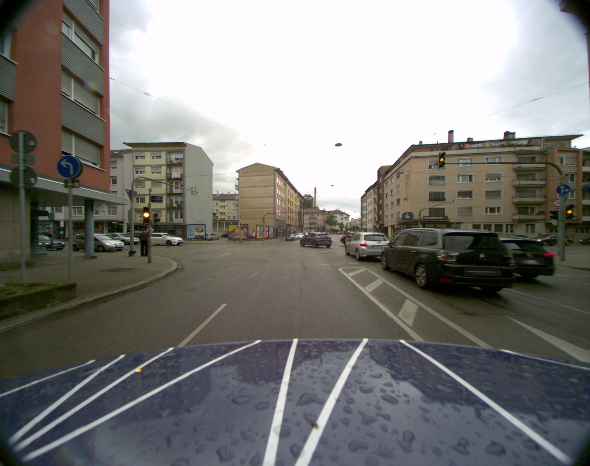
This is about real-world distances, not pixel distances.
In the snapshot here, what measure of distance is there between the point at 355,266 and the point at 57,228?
5881 centimetres

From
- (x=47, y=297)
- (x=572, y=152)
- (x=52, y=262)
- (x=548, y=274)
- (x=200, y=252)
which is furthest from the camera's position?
(x=572, y=152)

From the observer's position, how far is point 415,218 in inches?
1449

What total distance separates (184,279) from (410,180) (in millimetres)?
40547

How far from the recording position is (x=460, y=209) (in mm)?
35898

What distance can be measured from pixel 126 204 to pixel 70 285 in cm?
781

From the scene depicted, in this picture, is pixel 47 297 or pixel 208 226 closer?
pixel 47 297

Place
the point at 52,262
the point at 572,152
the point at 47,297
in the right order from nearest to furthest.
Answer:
the point at 47,297, the point at 52,262, the point at 572,152

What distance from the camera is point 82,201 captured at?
10758 millimetres

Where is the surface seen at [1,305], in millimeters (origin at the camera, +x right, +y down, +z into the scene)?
(-5913, 1399, 4154)

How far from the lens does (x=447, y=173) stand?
3600cm

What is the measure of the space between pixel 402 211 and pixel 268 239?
28089mm

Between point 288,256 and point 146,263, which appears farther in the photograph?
point 288,256

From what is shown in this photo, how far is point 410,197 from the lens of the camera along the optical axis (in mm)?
37675

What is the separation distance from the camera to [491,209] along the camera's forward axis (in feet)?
123

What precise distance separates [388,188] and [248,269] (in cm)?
4925

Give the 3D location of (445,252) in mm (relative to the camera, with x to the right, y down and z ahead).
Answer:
(3463, 401, 4795)

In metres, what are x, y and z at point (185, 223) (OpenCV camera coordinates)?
(-20.81, -2.20, 38.83)

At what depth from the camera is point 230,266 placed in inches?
437

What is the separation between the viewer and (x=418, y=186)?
36.7 m

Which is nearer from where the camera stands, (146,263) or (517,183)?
(146,263)

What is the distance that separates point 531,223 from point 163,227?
64.6m

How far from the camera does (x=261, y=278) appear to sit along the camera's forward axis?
25.8ft
